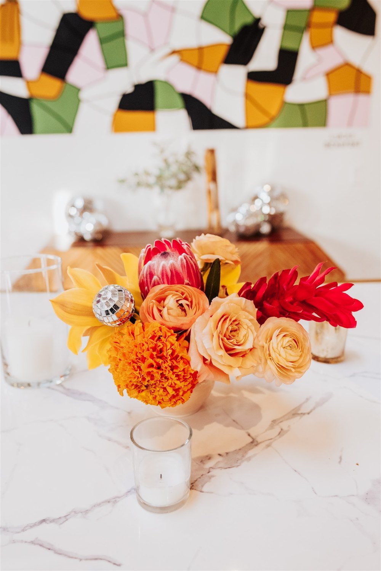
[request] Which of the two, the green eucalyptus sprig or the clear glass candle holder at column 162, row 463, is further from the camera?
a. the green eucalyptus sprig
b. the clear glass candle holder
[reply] a
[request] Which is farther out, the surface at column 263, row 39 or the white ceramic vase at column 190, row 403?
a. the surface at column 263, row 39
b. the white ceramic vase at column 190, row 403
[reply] a
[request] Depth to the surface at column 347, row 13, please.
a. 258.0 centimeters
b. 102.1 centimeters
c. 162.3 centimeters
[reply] b
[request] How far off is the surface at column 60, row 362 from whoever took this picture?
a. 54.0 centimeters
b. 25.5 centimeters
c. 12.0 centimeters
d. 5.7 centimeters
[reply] a
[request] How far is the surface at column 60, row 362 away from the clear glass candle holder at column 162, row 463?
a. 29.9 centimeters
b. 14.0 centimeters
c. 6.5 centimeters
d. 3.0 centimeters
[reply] b
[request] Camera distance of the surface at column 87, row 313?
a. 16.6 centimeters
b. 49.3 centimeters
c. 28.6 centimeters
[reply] b
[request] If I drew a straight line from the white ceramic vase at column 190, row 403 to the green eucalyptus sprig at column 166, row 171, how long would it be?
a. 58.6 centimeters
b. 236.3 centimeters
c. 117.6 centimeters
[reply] a
